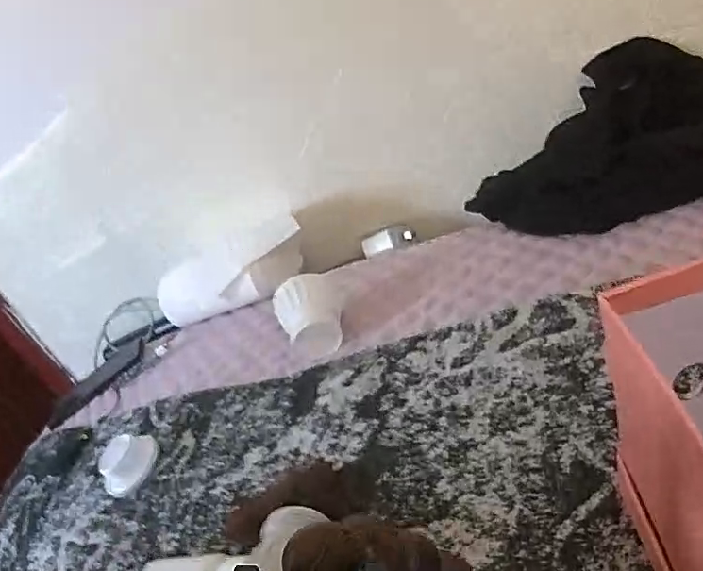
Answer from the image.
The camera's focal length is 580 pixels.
**Please tell me the depth of the spot at pixel (534,153) as seen from the camera.**
Depth: 57.1 cm.

**Can you measure the pink box at (701,515) to the spot at pixel (127,180)?**
The distance is about 71.0 cm.

**For the spot at pixel (99,548) and the spot at pixel (574,411), whose distance to the camera is larger?**
The spot at pixel (99,548), I'd say.

